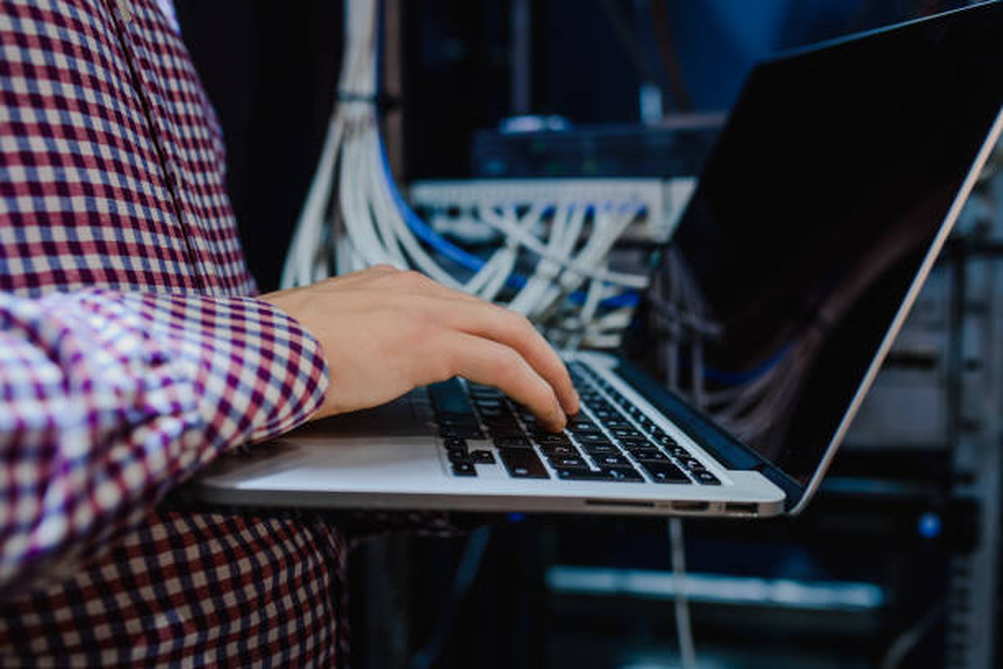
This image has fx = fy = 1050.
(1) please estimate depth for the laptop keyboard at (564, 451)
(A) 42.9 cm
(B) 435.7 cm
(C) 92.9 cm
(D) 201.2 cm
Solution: (A)
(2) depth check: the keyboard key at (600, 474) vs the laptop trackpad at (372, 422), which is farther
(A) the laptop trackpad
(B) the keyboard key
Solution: (A)
